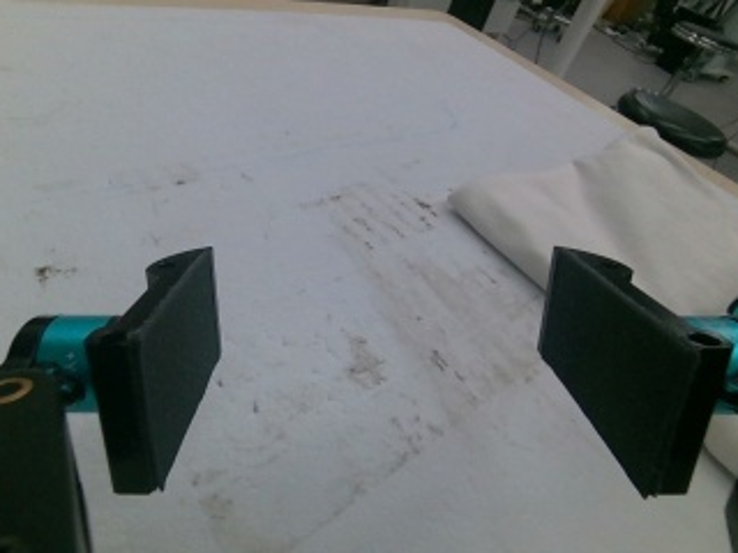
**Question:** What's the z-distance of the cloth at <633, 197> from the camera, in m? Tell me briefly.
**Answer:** In this image, the depth of the cloth at <633, 197> is roughly 0.340 m.

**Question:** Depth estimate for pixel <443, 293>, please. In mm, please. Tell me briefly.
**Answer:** Along the camera's viewing axis, pixel <443, 293> is 225 mm out.

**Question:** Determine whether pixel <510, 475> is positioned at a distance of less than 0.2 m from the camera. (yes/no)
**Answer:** yes

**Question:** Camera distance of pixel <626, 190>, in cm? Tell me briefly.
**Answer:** The distance between the lens and pixel <626, 190> is 34.3 cm.

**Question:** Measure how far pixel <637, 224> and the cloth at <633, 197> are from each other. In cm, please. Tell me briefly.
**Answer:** The straight-line distance between pixel <637, 224> and the cloth at <633, 197> is 2.9 cm.

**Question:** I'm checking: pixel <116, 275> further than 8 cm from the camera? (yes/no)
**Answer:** yes

